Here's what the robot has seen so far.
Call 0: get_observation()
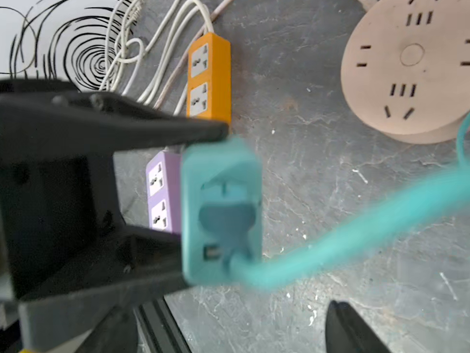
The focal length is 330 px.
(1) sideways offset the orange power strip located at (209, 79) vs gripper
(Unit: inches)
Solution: left 0.7 inches
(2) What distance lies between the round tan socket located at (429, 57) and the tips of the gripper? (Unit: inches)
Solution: 7.6 inches
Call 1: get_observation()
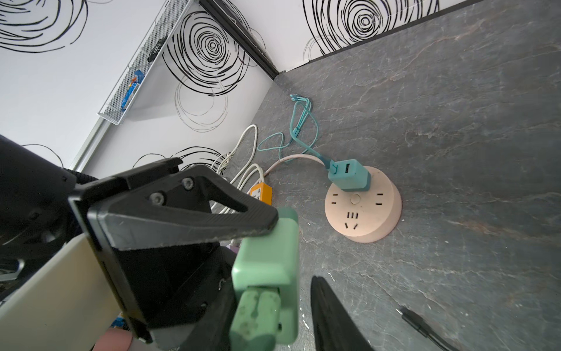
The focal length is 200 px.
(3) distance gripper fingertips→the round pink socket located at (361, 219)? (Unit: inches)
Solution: 8.0 inches
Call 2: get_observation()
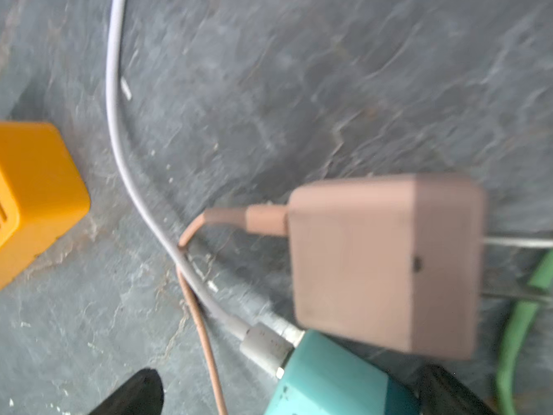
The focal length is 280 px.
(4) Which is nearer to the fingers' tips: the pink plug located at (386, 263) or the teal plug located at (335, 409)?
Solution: the teal plug
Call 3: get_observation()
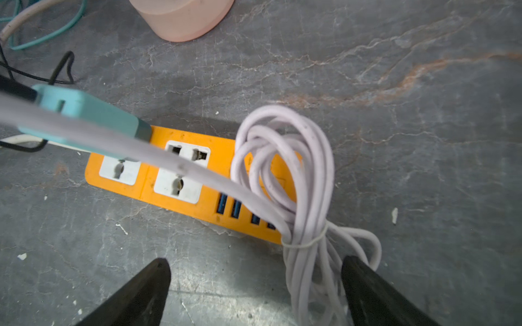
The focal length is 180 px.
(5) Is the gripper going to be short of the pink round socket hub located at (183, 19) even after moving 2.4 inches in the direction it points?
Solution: yes
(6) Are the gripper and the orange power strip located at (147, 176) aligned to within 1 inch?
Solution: no
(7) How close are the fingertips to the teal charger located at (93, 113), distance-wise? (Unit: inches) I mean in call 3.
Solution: 4.3 inches
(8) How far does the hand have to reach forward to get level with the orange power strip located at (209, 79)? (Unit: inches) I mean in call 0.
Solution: 12.0 inches
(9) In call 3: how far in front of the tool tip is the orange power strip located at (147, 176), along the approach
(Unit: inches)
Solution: 1.8 inches
